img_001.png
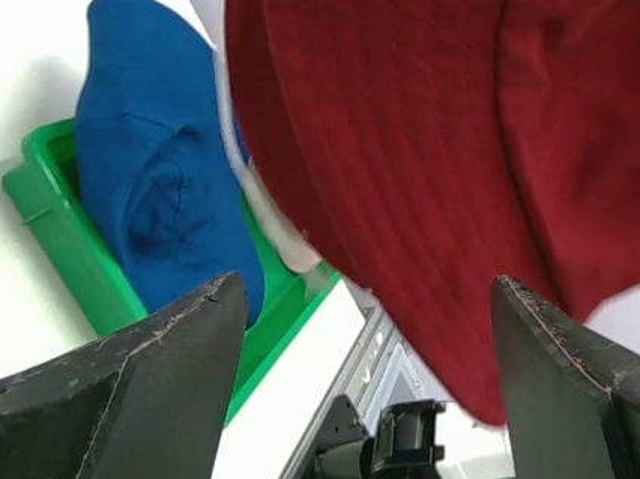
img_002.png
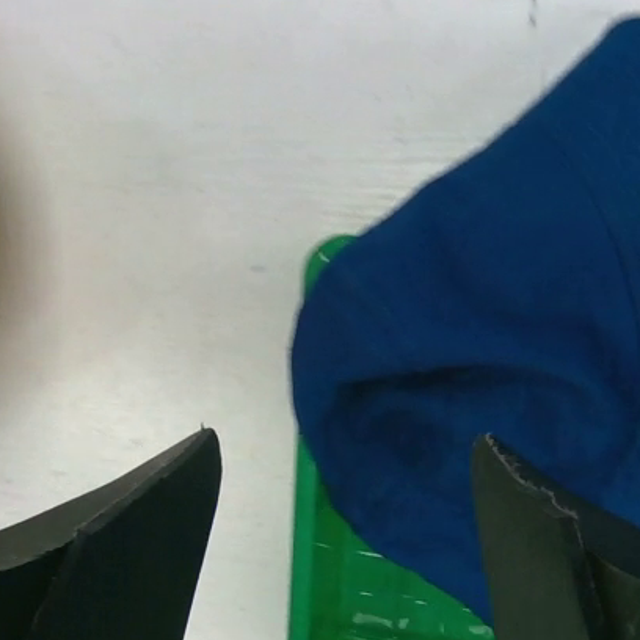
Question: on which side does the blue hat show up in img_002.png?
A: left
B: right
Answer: B

